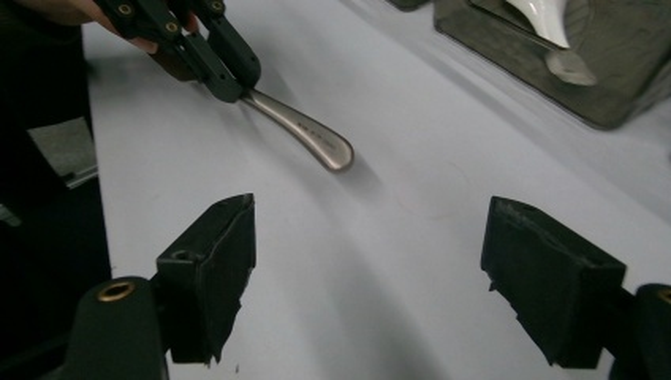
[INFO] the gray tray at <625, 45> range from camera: 15.4 centimeters.
